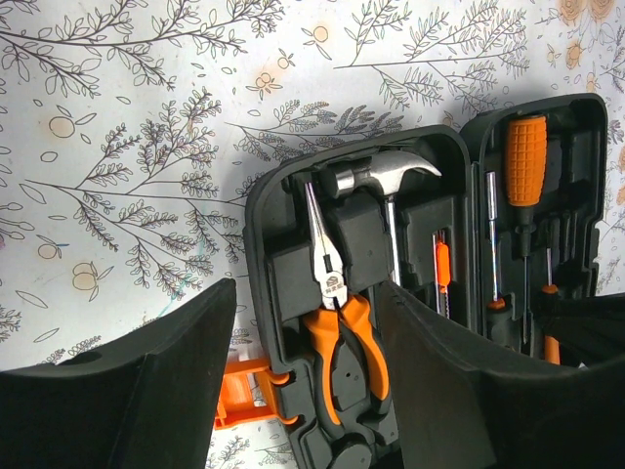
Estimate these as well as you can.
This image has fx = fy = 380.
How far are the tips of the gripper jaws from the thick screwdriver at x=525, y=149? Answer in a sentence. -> The straight-line distance between the gripper tips and the thick screwdriver at x=525, y=149 is 19.9cm.
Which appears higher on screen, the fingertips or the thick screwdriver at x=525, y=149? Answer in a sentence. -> In the photo, the thick screwdriver at x=525, y=149 appears higher than the fingertips.
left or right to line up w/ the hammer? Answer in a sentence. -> The side of the gripper that the hammer is on is the right.
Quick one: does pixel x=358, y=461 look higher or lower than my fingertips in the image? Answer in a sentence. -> In the image, pixel x=358, y=461 appears lower than the fingertips.
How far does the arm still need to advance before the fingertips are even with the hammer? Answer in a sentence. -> In the pointing direction, the distance still to close between the jaws and the hammer is 8.1cm.
